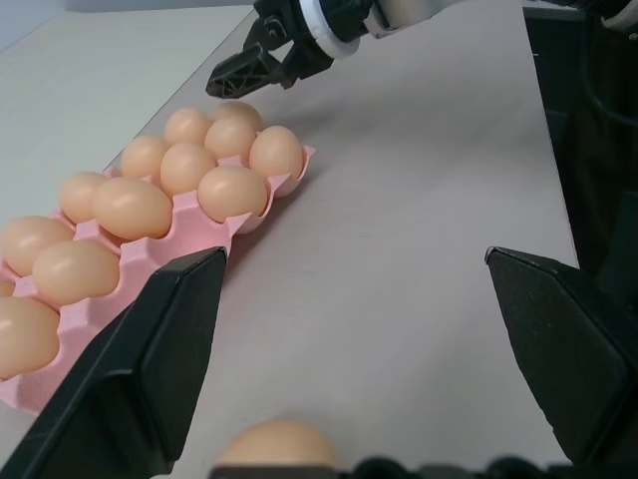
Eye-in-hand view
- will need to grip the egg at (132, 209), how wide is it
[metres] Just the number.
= 0.048
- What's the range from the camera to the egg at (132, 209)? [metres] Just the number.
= 0.244
